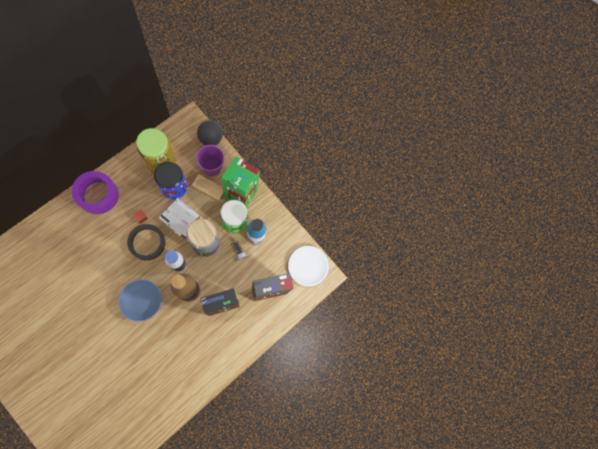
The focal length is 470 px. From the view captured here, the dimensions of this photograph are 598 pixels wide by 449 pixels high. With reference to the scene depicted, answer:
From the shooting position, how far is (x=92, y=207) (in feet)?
4.077

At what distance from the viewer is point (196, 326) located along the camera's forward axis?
1251 millimetres

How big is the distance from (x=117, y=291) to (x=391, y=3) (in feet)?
7.214

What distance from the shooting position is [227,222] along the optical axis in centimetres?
122.1

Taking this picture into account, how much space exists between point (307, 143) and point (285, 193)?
293mm

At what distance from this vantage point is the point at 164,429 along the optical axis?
118.4 cm

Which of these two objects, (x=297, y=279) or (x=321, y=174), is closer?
(x=297, y=279)

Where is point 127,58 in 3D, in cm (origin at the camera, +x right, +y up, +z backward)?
(-52.2, 50.4, -142.2)

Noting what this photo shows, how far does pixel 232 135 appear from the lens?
231.6cm

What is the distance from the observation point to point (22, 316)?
120.5cm

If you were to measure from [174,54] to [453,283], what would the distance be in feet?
5.931

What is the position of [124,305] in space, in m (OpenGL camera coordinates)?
(-0.458, -0.212, -1.228)

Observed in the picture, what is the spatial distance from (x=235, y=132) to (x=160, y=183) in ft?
3.814

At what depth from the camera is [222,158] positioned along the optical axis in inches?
51.18

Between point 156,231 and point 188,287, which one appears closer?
point 188,287

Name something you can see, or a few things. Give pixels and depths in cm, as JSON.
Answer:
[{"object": "bottle", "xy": [175, 261], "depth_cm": 115.3}, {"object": "jar", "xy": [154, 148], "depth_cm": 119.2}, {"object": "box", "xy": [271, 287], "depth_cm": 111.5}]

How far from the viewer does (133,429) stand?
117.6 cm

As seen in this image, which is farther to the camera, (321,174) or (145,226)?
(321,174)
